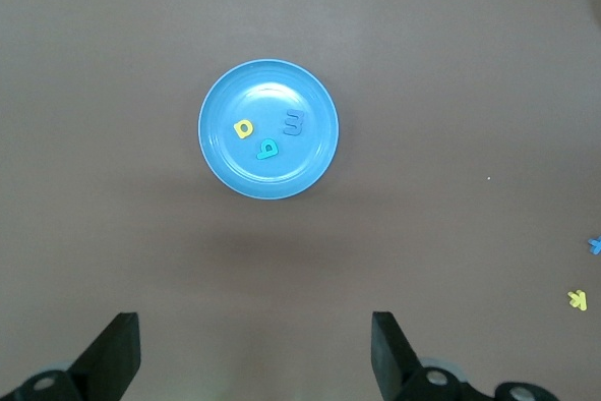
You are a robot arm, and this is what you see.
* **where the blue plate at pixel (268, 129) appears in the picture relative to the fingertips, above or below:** above
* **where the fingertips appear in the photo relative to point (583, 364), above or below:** above
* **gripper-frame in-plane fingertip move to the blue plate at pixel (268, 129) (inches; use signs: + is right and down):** (-0.4, -3.4)
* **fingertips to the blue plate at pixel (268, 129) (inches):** 16.8
